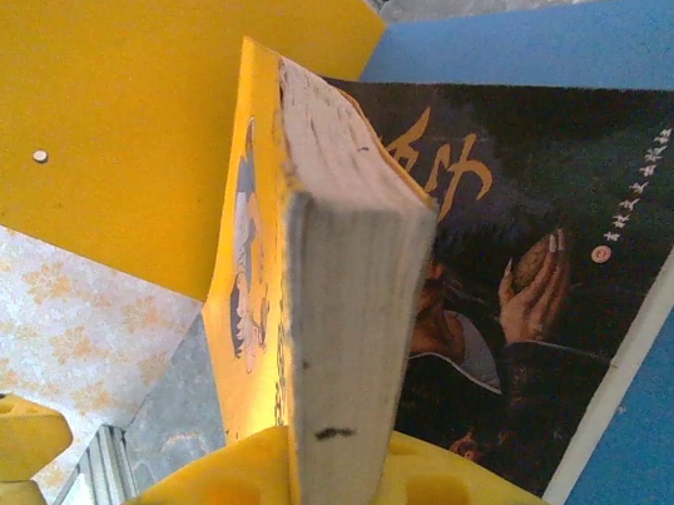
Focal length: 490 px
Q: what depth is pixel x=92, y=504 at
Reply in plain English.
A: About 24.8 inches.
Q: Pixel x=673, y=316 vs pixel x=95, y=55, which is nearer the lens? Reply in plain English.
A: Pixel x=673, y=316, by the look of it.
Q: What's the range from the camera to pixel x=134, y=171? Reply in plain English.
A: Maybe 9.6 inches.
